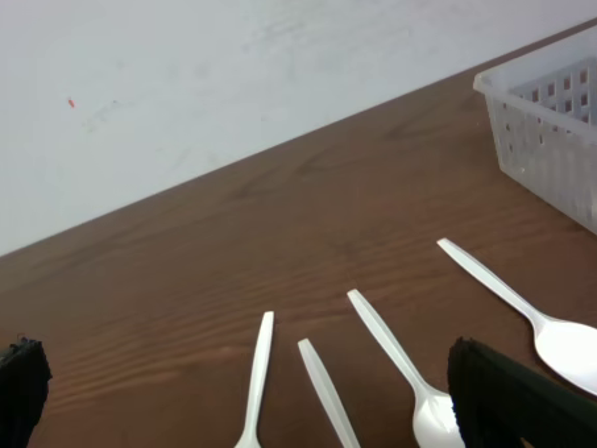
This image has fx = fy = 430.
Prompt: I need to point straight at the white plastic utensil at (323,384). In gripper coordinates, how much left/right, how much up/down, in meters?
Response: right 0.05; down 0.15

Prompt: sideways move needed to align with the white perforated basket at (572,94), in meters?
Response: right 0.27

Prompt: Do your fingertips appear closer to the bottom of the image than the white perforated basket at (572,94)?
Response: yes

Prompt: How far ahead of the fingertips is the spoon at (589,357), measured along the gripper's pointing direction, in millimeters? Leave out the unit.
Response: 93

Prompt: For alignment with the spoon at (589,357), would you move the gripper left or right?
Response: right

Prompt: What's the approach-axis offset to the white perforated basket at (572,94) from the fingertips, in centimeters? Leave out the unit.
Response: 29

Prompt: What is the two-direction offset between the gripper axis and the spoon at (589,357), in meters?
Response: right 0.18; down 0.09

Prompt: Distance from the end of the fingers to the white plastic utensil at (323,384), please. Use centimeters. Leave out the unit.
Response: 20

